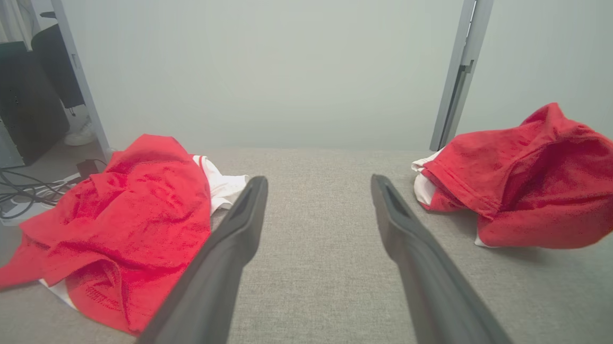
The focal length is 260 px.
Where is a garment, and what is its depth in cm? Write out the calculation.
Position in the image: (546, 178)
Endpoints: (519, 126), (561, 248)
Apparent span = sqrt((561 - 519)^2 + (248 - 126)^2) = 129 px
Real span: about 11.5 cm
Depth = focal length * real span / apparent span = 260 * 11.5 / 129 = 23.2 cm
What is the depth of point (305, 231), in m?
0.275
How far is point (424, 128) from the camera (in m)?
0.749
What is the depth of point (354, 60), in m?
0.655
